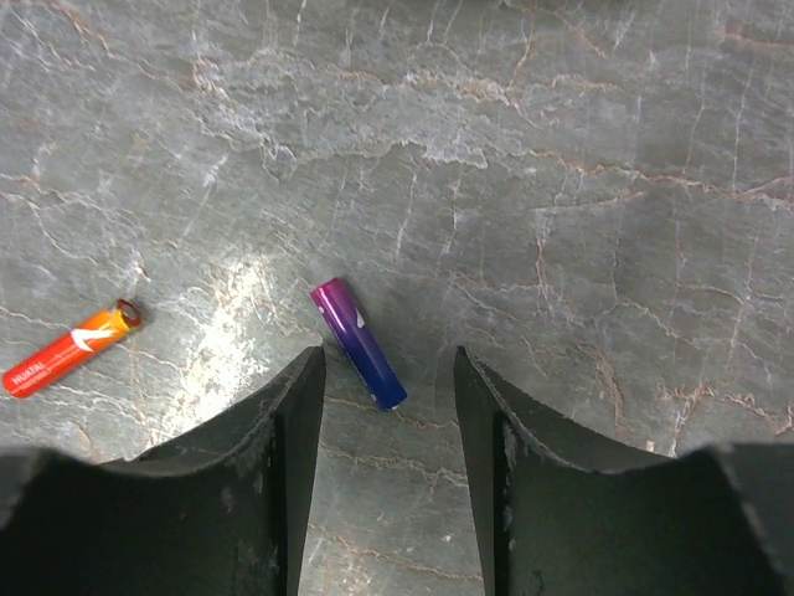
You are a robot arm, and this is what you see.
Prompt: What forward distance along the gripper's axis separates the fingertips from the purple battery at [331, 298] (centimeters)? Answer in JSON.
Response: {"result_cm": 1.2}

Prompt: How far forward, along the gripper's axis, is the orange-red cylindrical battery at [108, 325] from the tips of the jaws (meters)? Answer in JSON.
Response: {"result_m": 0.006}

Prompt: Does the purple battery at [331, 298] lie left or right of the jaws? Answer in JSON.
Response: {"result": "left"}

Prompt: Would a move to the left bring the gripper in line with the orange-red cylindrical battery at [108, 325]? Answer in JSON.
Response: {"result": true}

